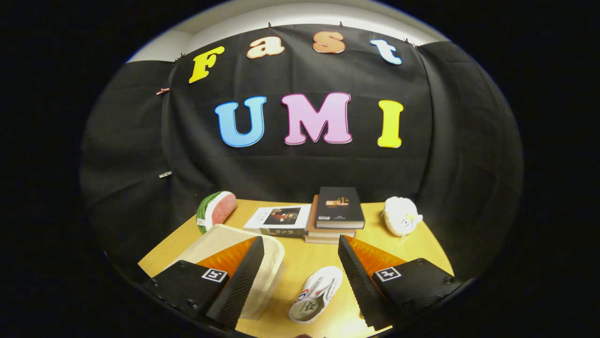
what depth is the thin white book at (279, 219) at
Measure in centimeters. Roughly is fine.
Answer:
58 cm
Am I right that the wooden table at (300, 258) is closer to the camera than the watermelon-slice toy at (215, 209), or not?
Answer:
yep
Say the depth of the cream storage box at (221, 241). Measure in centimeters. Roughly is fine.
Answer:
37 cm
